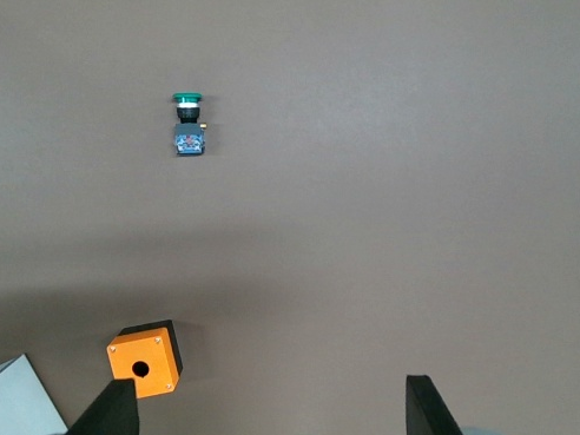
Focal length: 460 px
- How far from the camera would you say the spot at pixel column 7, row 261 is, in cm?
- 63.4 cm
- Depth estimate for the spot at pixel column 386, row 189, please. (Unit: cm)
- 64.0 cm
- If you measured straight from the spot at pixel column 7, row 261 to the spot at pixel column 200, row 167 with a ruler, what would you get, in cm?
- 29.7 cm
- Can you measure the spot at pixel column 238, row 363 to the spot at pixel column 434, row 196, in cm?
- 37.2 cm
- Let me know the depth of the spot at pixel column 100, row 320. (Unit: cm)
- 65.0 cm
